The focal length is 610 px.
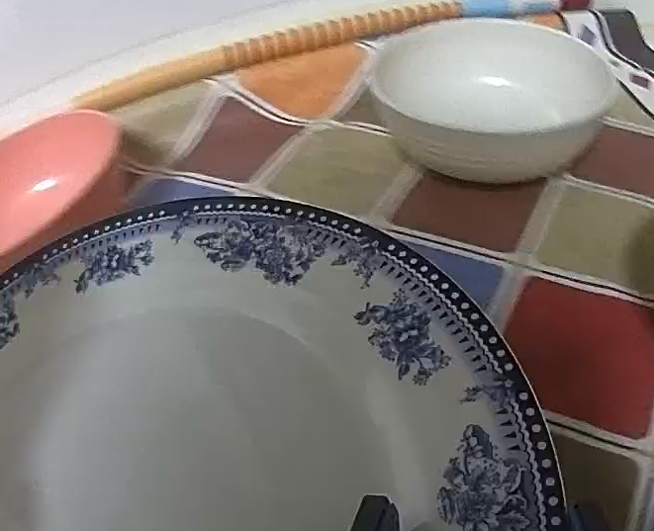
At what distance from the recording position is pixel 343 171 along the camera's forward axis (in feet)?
1.06

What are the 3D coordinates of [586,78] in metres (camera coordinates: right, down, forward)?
(0.131, -0.104, 0.293)

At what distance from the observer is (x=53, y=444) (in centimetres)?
15.9

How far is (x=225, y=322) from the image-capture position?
0.539ft

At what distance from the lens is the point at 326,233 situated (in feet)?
0.54

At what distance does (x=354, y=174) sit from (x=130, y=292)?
17.0cm

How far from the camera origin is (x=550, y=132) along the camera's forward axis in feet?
0.80

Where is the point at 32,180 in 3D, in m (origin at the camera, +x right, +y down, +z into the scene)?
(-0.175, -0.053, 0.326)

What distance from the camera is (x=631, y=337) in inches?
8.45

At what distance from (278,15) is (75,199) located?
19.8 cm

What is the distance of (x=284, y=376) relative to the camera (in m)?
0.15

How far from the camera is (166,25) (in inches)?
14.62

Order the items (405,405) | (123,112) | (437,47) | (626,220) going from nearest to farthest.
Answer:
(405,405)
(626,220)
(437,47)
(123,112)

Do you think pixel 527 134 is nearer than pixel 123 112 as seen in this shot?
Yes

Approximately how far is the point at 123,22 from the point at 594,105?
29.0cm

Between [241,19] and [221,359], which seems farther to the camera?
[241,19]

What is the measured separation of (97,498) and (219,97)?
279 mm

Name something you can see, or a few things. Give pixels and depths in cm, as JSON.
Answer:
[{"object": "plate", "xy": [154, 421], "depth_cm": 15.6}]
